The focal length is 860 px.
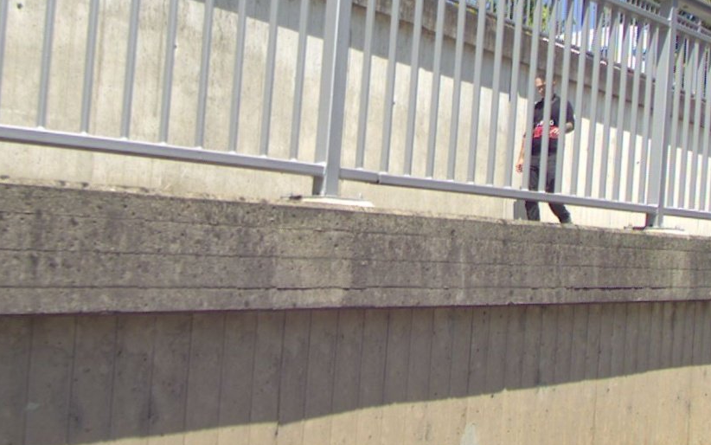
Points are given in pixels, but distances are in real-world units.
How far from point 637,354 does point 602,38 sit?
1541 millimetres

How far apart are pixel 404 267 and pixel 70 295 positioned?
130 cm

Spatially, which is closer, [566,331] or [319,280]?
[319,280]

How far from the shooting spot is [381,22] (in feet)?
10.5

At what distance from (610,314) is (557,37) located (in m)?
1.31

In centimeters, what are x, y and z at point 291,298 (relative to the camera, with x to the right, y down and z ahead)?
(-21, 23, 275)

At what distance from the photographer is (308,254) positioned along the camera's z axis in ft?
9.23

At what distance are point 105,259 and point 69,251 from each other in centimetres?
11

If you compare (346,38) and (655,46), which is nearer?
(346,38)

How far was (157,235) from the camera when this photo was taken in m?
2.41

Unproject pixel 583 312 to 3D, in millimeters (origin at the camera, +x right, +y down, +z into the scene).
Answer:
(1068, 414, 4126)

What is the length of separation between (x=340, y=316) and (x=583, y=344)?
1.59 meters

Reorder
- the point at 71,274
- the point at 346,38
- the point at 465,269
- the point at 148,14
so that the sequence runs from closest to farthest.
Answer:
the point at 71,274 < the point at 148,14 < the point at 346,38 < the point at 465,269

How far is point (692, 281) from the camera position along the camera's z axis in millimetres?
4663

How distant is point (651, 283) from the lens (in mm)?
4364

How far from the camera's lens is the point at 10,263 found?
2.11 metres

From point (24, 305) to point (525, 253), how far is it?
2152mm

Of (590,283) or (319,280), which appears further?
(590,283)

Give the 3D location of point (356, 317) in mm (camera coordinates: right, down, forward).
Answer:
(1, 330, 3097)

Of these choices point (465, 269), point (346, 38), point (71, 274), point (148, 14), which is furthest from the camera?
point (465, 269)

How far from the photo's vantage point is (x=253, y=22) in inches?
111

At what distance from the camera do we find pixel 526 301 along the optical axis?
3680 millimetres

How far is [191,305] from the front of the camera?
2477 mm
